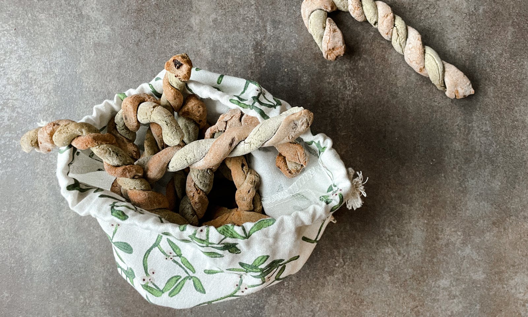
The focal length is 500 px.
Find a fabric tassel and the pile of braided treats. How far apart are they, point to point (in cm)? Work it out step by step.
Fabric tassel: pixel (356, 190), depth ≈ 38.1 cm
Pile of braided treats: pixel (182, 153), depth ≈ 36.8 cm
Gap across the image ≈ 13.3 cm
Depth gap = 38.1 - 36.8 = 1.3 cm
Distance = √(gap across the image² + depth gap²) = √(13.3² + 1.3²) = 13.4 cm
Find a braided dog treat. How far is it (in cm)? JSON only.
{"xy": [108, 157], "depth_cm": 35.6}
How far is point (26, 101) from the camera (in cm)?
50.0
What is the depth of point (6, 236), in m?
0.498
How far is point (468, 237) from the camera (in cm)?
46.9
